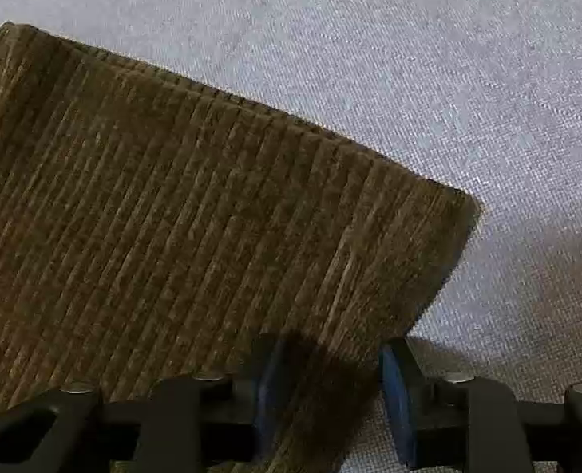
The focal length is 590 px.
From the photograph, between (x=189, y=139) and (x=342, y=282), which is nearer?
(x=342, y=282)

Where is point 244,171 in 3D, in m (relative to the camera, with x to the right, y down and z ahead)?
(-0.015, -0.021, 0.188)

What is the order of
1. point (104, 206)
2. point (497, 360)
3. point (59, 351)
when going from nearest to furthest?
1. point (497, 360)
2. point (59, 351)
3. point (104, 206)

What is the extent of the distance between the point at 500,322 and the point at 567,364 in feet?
0.074

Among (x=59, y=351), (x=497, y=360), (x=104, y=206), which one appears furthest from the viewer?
(x=104, y=206)

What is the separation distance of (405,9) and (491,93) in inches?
1.89

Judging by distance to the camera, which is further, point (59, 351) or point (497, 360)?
point (59, 351)

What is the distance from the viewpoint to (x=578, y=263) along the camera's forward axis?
0.512 ft

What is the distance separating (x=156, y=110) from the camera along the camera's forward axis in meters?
0.203

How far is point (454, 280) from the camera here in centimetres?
16.6

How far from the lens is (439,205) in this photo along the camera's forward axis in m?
0.171

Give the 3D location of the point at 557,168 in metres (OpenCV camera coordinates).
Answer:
(0.080, -0.020, 0.167)

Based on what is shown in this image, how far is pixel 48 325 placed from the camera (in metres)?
0.183

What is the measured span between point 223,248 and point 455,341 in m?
0.074

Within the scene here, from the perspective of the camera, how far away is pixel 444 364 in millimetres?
160

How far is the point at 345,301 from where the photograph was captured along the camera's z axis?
0.169 m

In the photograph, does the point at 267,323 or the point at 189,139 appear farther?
the point at 189,139

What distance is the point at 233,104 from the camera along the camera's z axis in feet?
0.642

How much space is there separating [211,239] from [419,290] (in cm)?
6.5

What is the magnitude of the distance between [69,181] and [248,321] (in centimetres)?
8.6

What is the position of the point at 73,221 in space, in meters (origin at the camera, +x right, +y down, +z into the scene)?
(-0.076, -0.005, 0.200)

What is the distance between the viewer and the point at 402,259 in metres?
0.169

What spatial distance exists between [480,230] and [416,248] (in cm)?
2.0
